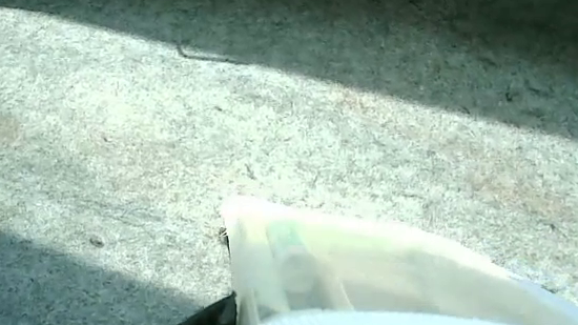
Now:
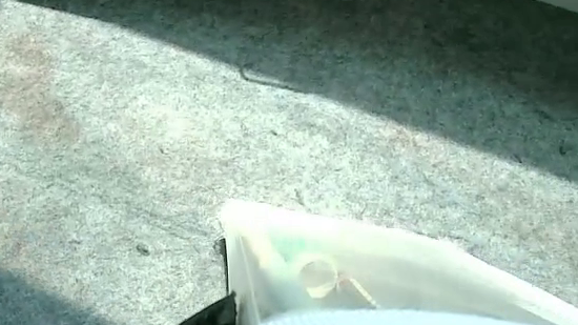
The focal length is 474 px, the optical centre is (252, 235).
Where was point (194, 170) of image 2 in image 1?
[141, 155]
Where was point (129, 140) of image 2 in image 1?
[70, 131]
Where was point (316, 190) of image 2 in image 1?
[267, 163]
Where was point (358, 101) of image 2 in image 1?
[301, 67]
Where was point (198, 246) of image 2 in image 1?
[152, 232]
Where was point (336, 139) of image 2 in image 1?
[283, 108]
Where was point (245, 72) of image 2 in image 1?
[183, 48]
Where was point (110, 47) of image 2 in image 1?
[40, 37]
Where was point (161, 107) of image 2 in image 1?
[99, 94]
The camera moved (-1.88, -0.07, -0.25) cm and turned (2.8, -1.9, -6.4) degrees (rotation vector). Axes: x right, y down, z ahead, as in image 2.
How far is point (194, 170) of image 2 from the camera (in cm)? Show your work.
Same point in image 1: (141, 155)
Lens distortion: small
Without the rotation = (141, 155) rotated by (-2.8, 1.9, 6.4) degrees = (166, 168)
Parallax in x = 166 - 194 = -28 px
Pixels from centre = 166 - 252 = -86 px
Depth = (focal length * move right - pixels from centre * move ahead) / parallax = (474 * (-1.88) - (-86) * (-0.25)) / (-28) = (-891.12 - 21.5) / (-28) = -912.62 / (-28) = 32.6 cm
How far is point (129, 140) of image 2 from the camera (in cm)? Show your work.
Same point in image 1: (70, 131)
Lens distortion: small
Without the rotation = (70, 131) rotated by (-2.8, 1.9, 6.4) degrees = (101, 138)
Parallax in x = 101 - 129 = -28 px
Pixels from centre = 101 - 252 = -151 px
Depth = (focal length * move right - pixels from centre * move ahead) / parallax = (474 * (-1.88) - (-151) * (-0.25)) / (-28) = (-891.12 - 37.75) / (-28) = -928.87 / (-28) = 33.2 cm
